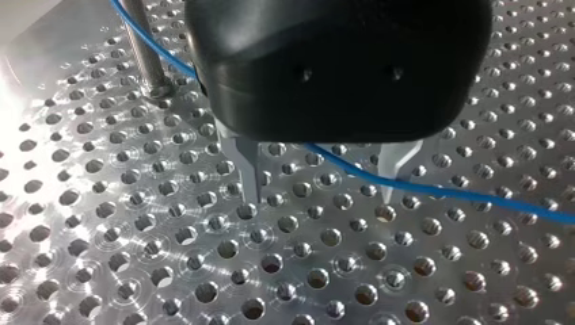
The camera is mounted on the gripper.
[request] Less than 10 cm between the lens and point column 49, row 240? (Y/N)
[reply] N
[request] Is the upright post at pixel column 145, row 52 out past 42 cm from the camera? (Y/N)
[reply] N
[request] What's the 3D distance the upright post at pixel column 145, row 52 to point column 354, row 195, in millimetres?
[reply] 129 mm or so.
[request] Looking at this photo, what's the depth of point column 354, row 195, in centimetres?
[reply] 19.5 cm.
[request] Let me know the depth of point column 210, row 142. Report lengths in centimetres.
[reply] The depth is 21.4 cm.
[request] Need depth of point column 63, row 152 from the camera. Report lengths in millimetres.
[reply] Roughly 210 mm from the viewpoint.
